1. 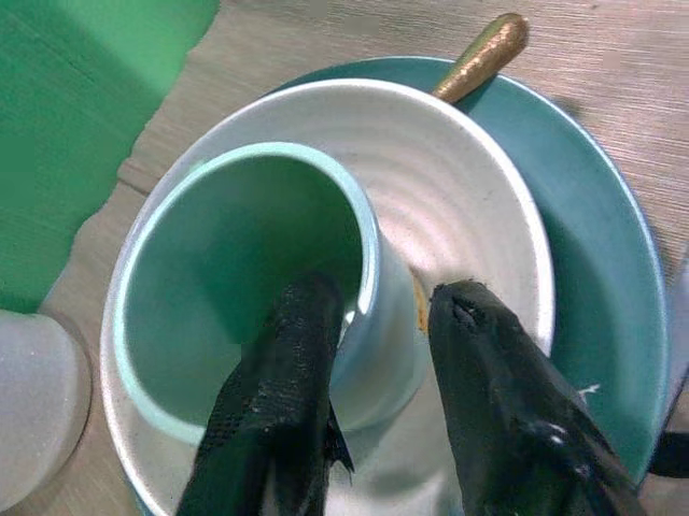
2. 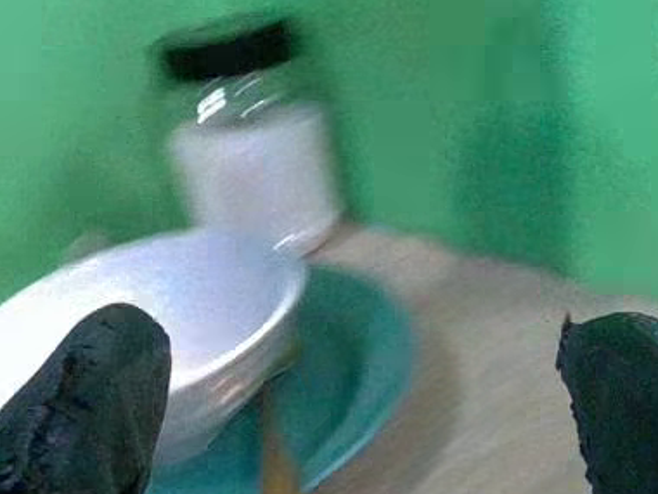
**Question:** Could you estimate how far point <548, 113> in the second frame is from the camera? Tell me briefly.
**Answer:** About 36.1 centimeters.

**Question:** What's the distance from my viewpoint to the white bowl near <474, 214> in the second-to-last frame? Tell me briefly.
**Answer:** 14.5 centimeters.

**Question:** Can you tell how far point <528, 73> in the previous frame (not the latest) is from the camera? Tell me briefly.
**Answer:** 21.2 centimeters from the camera.

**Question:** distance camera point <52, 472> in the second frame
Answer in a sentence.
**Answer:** It's 6.5 centimeters away.

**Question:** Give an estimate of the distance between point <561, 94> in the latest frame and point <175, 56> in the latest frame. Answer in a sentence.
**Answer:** It comes to 23.3 centimeters.

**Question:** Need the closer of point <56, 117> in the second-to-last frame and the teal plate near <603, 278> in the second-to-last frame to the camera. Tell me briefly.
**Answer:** Closer: the teal plate near <603, 278> in the second-to-last frame

